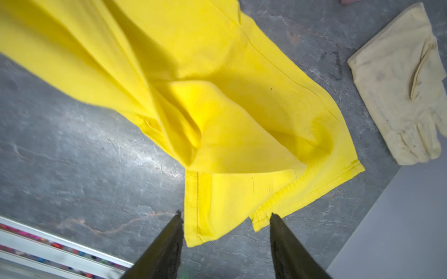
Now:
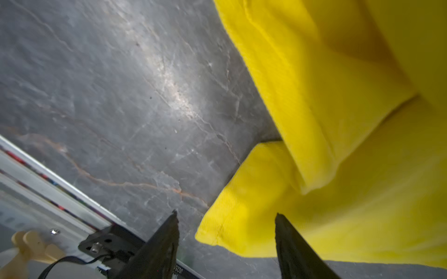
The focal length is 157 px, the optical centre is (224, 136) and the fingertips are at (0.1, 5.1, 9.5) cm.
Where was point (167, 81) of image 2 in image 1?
[120, 156]
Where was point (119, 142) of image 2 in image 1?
[110, 198]
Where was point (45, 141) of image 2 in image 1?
[72, 221]
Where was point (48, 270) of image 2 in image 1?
out of view
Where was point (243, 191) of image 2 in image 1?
[196, 194]
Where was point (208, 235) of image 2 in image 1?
[192, 237]
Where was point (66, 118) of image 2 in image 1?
[81, 200]
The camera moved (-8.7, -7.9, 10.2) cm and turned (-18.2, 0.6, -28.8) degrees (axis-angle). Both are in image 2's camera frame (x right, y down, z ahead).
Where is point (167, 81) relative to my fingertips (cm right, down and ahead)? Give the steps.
Same point in image 1: (120, 156)
Lens distortion: small
Corrected for the turn = (120, 156) rotated by (18.2, -0.6, 28.8) degrees = (127, 50)
Parallax in x = 127 - 167 = -40 px
Pixels from centre = 127 - 224 = -97 px
Depth = (focal length * move right - pixels from centre * move ahead) / parallax = (157 * (-8.7) - (-97) * 10.2) / (-40) = (-1365.9 - (-989.4)) / (-40) = -376.5 / (-40) = 9.4 cm
Right of the camera ~ -3.5 cm
Down from the camera ~ -3.1 cm
Offset = (right, down, depth) - fingertips = (-3.5, -3.1, 9.4) - (0.1, 5.1, 9.5) = (-3.6, -8.2, -0.1) cm
If I closed now, would that point be between the fingertips? no
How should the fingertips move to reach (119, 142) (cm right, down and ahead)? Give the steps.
Same point in image 1: (110, 198)
Lens distortion: small, but non-square pixels can throw off triangulation
Estimated depth ~ 12.0 cm
Right of the camera = (x - centre x) * depth / focal length = (119 - 224) * 12.0 / 157 = -8.0 cm
Down from the camera = (y - centre y) * depth / focal length = (142 - 136) * 12.0 / 157 = 0.5 cm
Offset = (right, down, depth) - fingertips = (-8.0, 0.5, 12.0) - (0.1, 5.1, 9.5) = (-8.1, -4.6, 2.5) cm
If I closed now, would that point be between the fingertips? no
